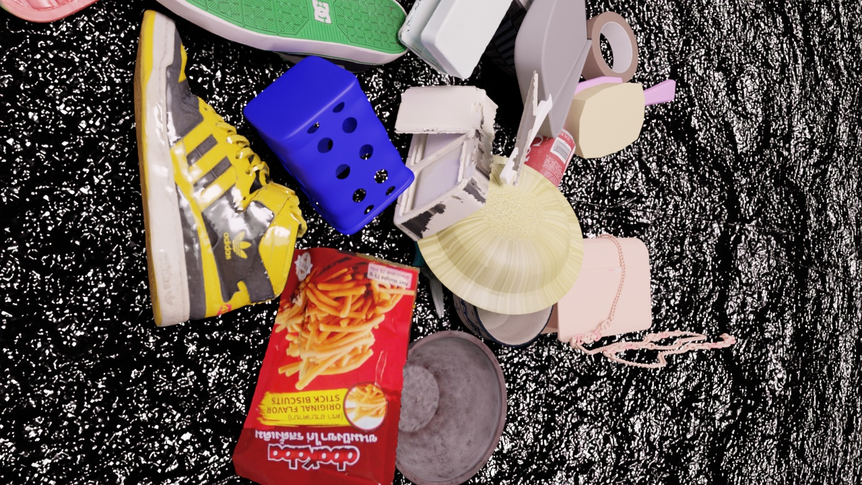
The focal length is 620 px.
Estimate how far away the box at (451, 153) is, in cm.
55.5
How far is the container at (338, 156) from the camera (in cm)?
51.9
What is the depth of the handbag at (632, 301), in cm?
70.0
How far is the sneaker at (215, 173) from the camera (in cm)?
49.1
